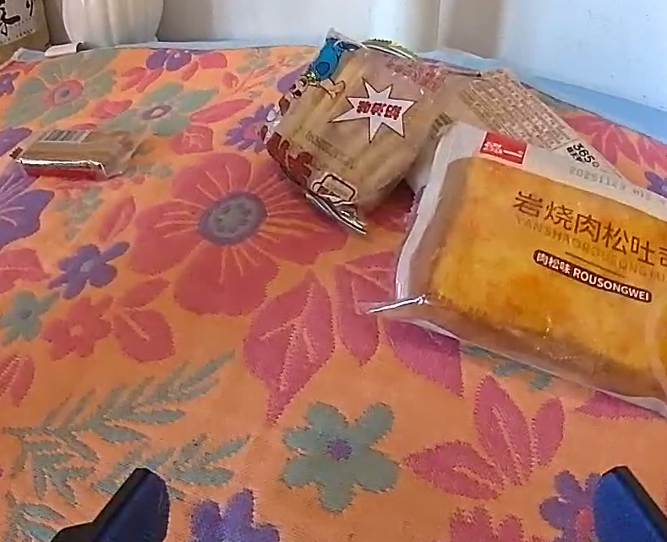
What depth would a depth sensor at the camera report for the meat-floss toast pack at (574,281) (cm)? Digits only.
15.3
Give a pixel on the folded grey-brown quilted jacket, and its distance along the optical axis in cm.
No folded grey-brown quilted jacket visible
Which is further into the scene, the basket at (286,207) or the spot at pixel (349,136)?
Not visible
